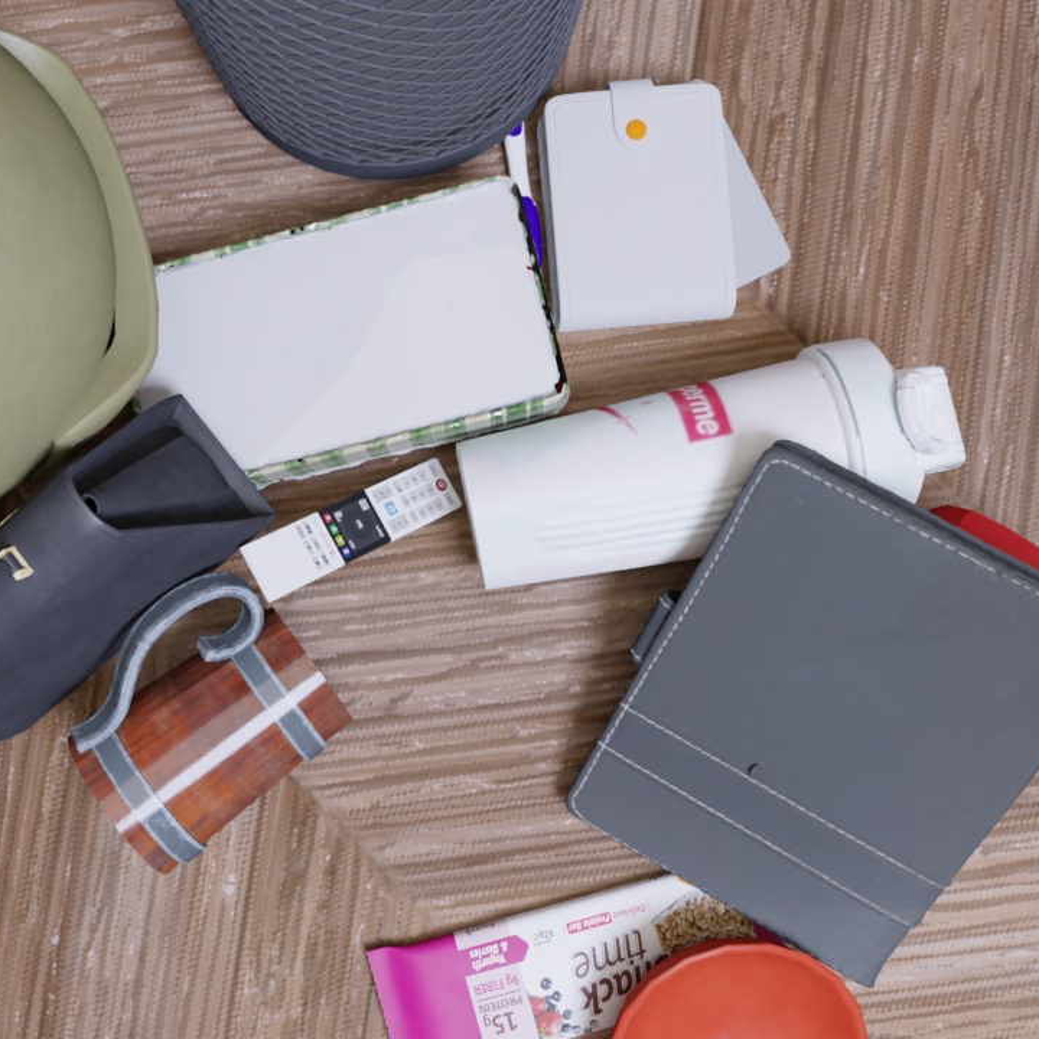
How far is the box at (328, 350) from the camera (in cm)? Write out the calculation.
Edges: (137, 395), (543, 290)
Actual size parallel to the image plane ≈ 20.1 cm
Apparent size = √((543 − 137)² + (395 − 290)²) = 419 px
Focal length ≈ 1320 px
Depth = focal length × actual size ÷ apparent size = 1320 × 20.1 ÷ 419 = 63.3 cm
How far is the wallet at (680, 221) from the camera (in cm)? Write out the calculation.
Edges: (547, 251), (790, 251)
Actual size parallel to the image plane ≈ 11.9 cm
Apparent size = 790 − 547 = 243 px
Depth = focal length × actual size ÷ apparent size = 1320 × 11.9 ÷ 243 = 64.6 cm
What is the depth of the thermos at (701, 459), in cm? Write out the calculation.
Edges: (470, 527), (955, 405)
Actual size parallel to the image plane ≈ 23.2 cm
Apparent size = √((955 − 470)² + (527 − 405)²) = 500 px
Depth = focal length × actual size ÷ apparent size = 1320 × 23.2 ÷ 500 = 61.2 cm
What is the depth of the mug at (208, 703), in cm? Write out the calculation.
Edges: (98, 800), (293, 635)
Actual size parallel to the image plane ≈ 11.7 cm
Apparent size = √((293 − 98)² + (800 − 635)²) = 255 px
Depth = focal length × actual size ÷ apparent size = 1320 × 11.7 ÷ 255 = 60.6 cm
